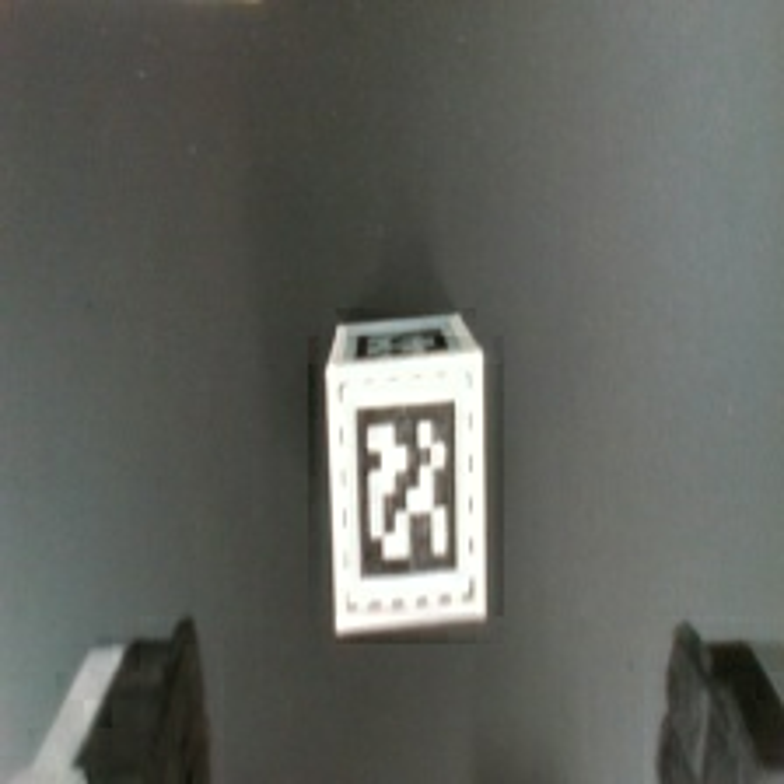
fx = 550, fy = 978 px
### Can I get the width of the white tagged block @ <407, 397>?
About 3.0 centimetres.

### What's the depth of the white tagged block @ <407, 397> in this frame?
About 10.9 centimetres.

